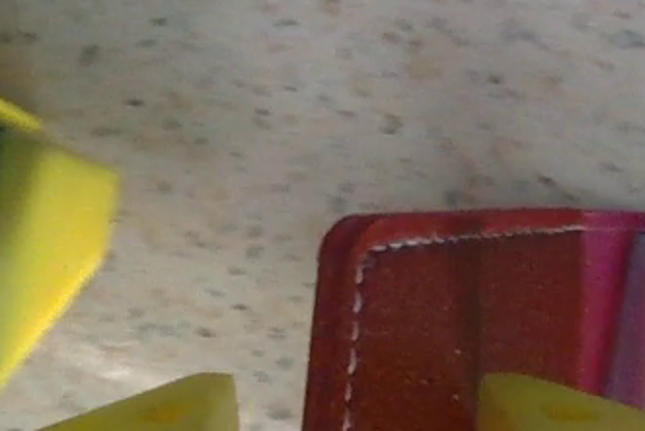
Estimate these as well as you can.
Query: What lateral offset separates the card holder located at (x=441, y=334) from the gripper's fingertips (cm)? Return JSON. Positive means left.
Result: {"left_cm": -1}
